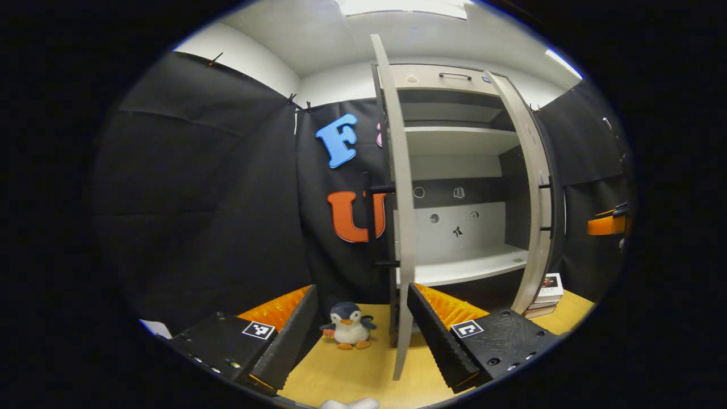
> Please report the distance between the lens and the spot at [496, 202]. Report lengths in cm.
59.9 cm.
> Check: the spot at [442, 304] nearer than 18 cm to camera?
Yes.
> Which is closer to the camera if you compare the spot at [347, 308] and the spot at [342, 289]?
The spot at [347, 308].
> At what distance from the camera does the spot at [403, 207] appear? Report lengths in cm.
16.6 cm.
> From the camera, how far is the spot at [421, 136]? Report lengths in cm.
46.1 cm.
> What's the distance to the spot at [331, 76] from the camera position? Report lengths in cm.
128.7 cm.
